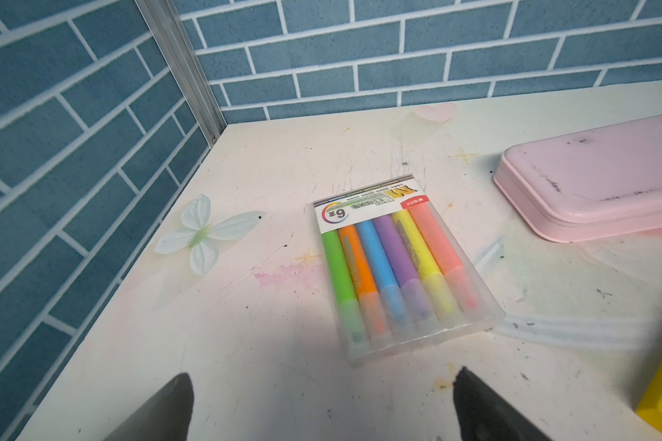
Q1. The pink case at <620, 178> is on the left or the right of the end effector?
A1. Right, no doubt.

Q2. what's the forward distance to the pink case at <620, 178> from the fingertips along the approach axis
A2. Approximately 122mm.

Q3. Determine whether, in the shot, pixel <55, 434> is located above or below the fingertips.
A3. In the shot, pixel <55, 434> is below the fingertips.

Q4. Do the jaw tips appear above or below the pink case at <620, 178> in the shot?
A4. In the shot, the jaw tips are below the pink case at <620, 178>.

